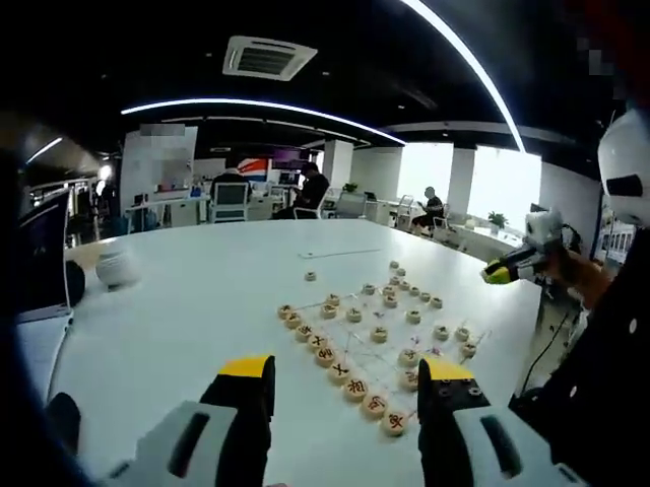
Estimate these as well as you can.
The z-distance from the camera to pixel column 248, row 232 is 801 mm.
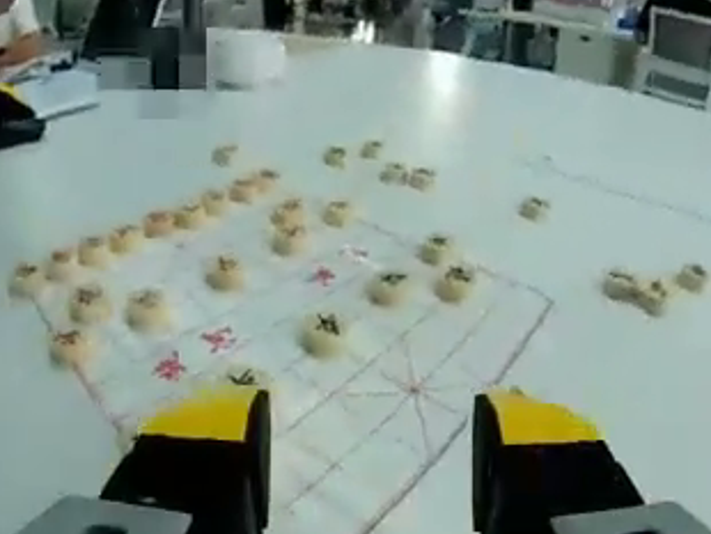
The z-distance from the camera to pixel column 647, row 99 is 807 mm.
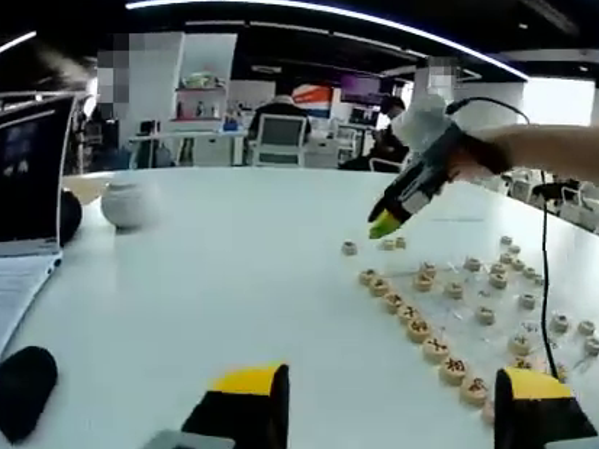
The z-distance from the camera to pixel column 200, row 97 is 3565 mm.
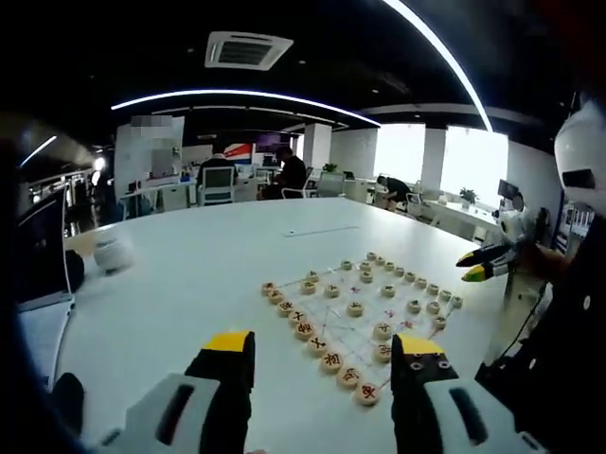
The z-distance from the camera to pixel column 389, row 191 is 4088 mm.
